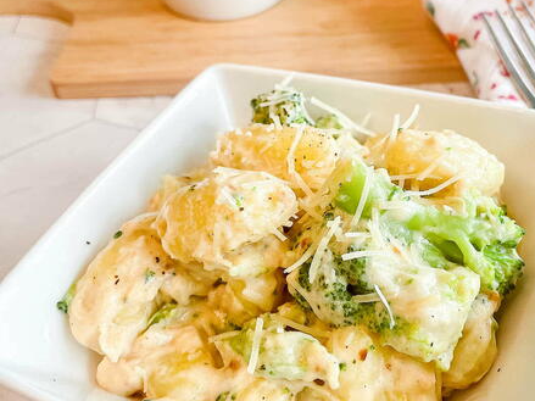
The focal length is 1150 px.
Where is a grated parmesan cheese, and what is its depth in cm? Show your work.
Position in the image: (294, 165)
Endpoints: (296, 128), (308, 196)
Size in the image = √((308 − 296)² + (196 − 128)²) = 69 px
Real size ≈ 1.8 cm
Distance from the camera = focal length × real size ÷ size in the image = 1150 × 1.8 ÷ 69 = 30.0 cm
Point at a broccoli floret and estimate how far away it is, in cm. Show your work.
Position in the image: (440, 229)
Endpoints: (338, 188), (520, 261)
Size in the image = √((520 − 338)² + (261 − 188)²) = 196 px
Real size ≈ 4.7 cm
Distance from the camera = focal length × real size ÷ size in the image = 1150 × 4.7 ÷ 196 = 27.6 cm
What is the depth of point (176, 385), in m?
0.27
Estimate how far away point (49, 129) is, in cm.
41.2
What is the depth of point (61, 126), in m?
0.41
